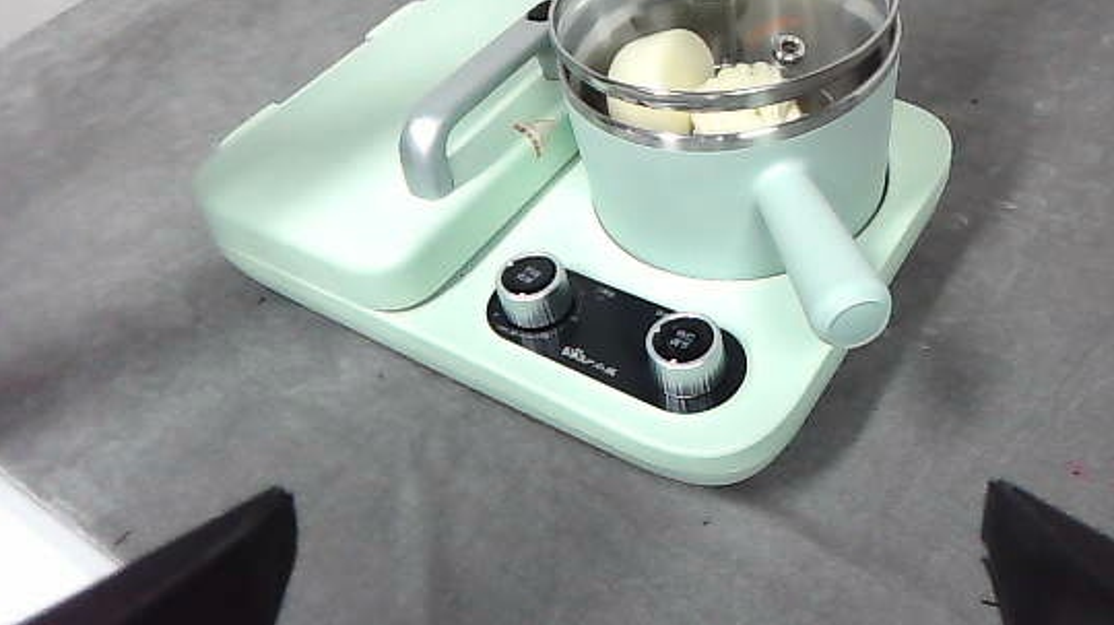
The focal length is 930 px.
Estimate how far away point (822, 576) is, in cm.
39.0
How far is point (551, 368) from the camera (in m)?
0.42
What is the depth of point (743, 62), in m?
0.43
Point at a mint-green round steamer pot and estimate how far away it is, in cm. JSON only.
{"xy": [766, 201], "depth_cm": 38.9}
